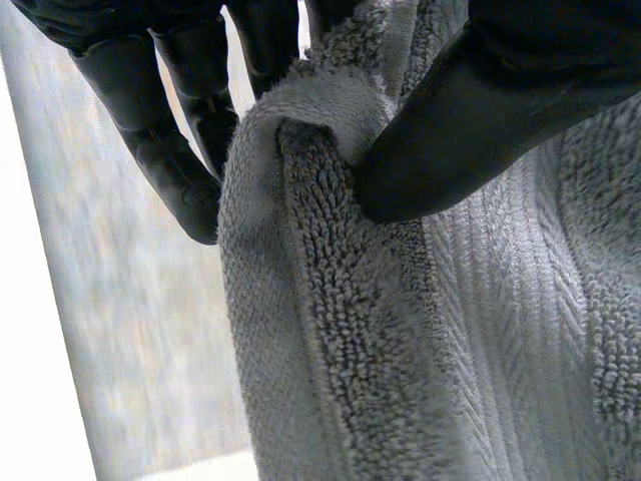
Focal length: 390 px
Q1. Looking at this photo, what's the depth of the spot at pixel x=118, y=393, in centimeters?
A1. About 59.0 centimeters from the camera.

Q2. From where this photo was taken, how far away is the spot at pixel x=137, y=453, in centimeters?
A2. It's 59.8 centimeters away.

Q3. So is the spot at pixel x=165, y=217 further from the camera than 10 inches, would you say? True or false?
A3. True

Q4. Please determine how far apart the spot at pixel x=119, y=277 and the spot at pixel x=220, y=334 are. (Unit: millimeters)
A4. Approximately 172 millimeters.

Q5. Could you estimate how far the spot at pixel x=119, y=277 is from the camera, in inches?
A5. About 22.8 inches.

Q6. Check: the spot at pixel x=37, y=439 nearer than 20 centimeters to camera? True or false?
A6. False

